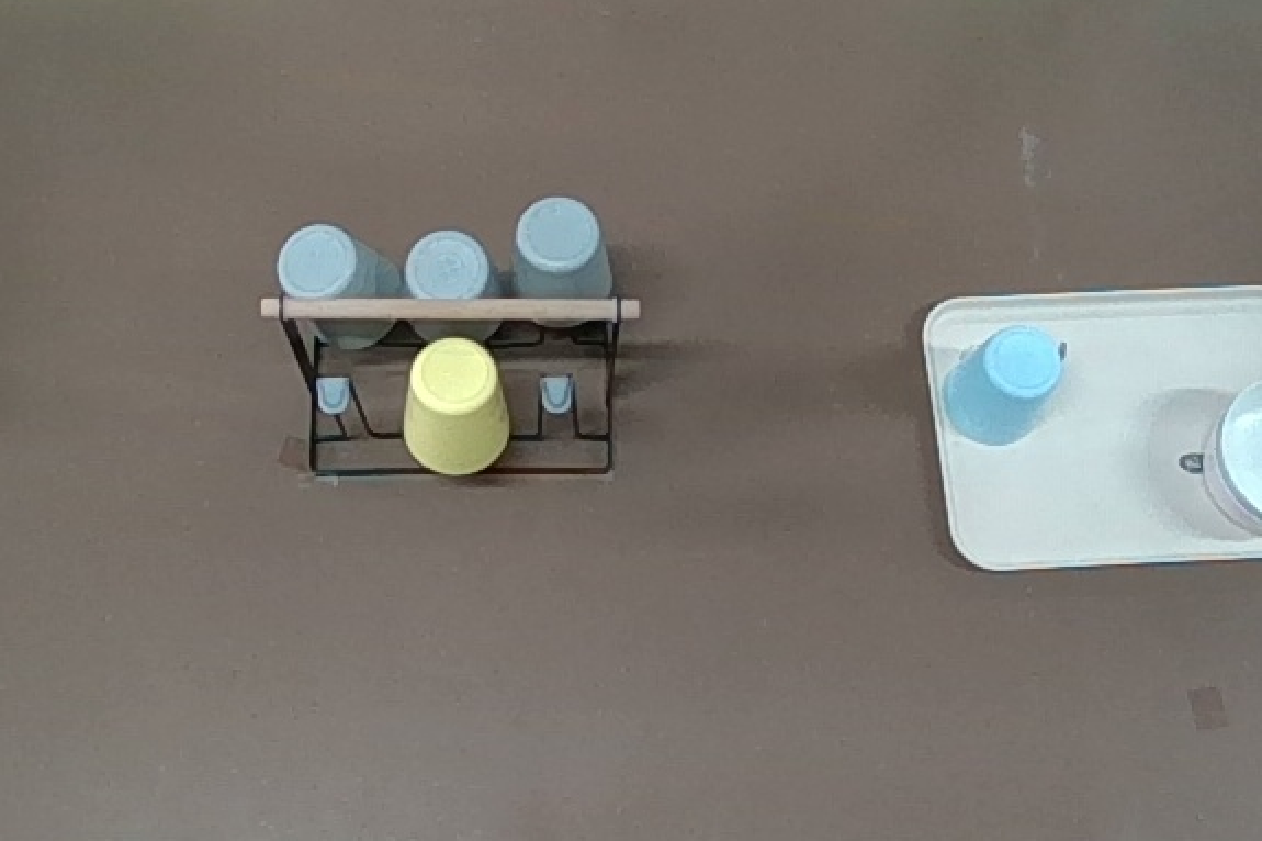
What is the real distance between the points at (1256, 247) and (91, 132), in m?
0.97
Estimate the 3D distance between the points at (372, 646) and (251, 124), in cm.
46.0
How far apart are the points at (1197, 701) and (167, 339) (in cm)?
82.9
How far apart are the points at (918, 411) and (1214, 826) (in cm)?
36.2
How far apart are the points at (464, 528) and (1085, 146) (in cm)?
61.0
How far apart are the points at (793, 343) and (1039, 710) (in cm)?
33.1
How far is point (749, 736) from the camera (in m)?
1.04
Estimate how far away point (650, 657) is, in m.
1.06
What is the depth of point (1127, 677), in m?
1.05
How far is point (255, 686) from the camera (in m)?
1.05
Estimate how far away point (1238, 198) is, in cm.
117.8
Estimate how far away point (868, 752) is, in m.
1.04
